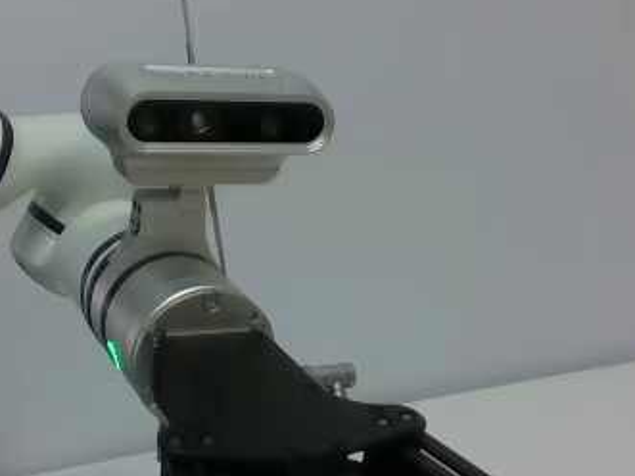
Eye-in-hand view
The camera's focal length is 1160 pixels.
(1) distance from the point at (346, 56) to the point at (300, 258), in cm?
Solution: 15.5 centimeters
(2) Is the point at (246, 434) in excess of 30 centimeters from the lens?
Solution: yes
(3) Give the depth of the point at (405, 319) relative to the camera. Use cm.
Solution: 90.7 centimeters
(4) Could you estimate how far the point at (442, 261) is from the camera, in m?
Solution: 0.907 meters
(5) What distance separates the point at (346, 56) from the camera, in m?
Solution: 0.868 meters
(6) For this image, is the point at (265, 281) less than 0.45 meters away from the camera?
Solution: no
